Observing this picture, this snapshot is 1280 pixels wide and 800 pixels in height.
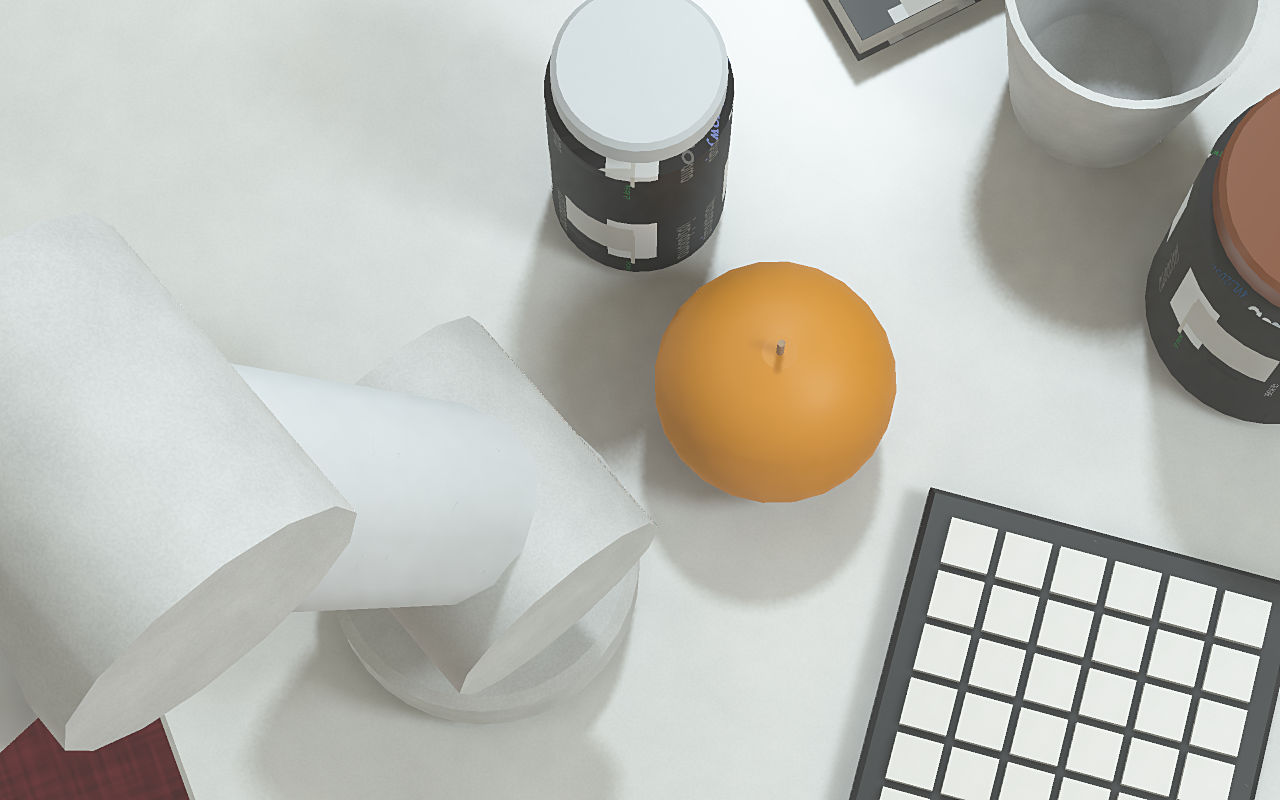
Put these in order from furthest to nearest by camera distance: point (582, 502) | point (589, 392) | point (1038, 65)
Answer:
1. point (589, 392)
2. point (1038, 65)
3. point (582, 502)

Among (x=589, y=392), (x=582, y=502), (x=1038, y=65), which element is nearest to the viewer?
(x=582, y=502)

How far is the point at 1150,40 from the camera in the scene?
3.569 ft

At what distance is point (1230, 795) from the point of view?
1.008 metres

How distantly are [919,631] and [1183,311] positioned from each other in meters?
0.139

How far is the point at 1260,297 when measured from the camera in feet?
3.115

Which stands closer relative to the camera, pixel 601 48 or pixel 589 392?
pixel 601 48

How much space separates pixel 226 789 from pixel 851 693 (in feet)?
0.702

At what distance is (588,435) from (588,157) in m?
0.125

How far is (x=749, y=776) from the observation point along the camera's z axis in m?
1.023

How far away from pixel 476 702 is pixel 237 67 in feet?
0.836

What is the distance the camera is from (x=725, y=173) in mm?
1029

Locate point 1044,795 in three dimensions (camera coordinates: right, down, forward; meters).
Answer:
(0.134, 0.131, 1.005)

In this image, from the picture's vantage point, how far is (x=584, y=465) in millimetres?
920

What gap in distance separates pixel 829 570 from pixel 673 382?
94mm

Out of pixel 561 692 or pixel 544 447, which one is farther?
pixel 561 692

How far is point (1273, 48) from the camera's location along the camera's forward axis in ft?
3.581

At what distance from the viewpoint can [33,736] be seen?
5.796ft

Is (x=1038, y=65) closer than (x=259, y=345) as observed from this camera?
Yes

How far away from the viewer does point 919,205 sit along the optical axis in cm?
107.6

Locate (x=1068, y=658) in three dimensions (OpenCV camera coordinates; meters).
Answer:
(0.144, 0.087, 1.020)

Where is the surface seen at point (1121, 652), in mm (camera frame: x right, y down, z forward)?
(162, 85, 1017)

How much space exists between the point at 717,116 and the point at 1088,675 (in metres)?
0.228
